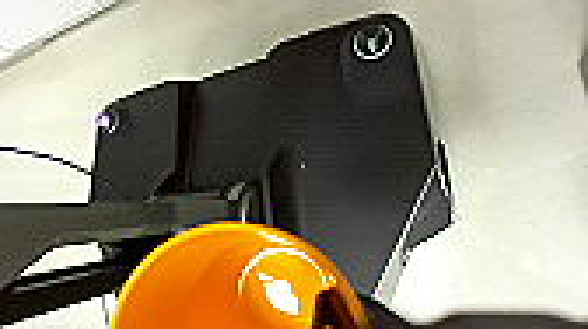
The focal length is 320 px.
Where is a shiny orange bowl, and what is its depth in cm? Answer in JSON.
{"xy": [229, 285], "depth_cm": 16.9}
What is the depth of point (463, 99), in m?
0.658
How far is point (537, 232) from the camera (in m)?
0.599
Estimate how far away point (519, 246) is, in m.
0.607
